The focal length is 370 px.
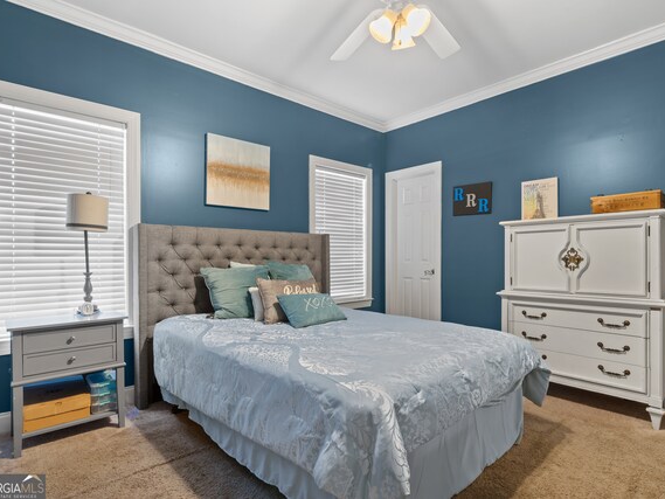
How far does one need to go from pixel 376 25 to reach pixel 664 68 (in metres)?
2.38

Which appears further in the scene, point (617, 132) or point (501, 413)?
point (617, 132)

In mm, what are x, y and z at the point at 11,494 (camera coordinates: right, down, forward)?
(-1537, 1176, 1835)

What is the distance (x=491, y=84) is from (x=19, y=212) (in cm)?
410

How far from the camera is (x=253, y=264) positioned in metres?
3.37

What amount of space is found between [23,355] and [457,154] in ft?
13.2

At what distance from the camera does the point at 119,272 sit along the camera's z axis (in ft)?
9.52

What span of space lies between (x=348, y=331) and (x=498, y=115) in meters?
2.85

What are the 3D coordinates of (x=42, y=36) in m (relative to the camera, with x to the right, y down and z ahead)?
(-1.94, -1.43, 2.56)

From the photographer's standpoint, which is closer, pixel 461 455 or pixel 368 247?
pixel 461 455

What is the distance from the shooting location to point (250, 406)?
1638 millimetres

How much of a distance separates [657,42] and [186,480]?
14.3 feet

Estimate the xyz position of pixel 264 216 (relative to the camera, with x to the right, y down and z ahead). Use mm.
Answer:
(-668, -325, 3710)

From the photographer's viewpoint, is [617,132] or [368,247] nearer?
[617,132]

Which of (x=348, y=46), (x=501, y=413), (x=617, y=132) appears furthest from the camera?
(x=617, y=132)

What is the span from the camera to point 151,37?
116 inches

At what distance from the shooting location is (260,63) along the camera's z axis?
3.35 metres

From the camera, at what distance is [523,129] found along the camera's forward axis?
3558mm

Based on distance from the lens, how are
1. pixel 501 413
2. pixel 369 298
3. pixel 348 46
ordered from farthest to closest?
pixel 369 298, pixel 348 46, pixel 501 413

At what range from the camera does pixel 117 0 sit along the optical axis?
2.54 m

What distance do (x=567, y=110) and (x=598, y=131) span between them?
0.34m

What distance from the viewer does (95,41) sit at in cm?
275

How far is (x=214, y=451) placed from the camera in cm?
218
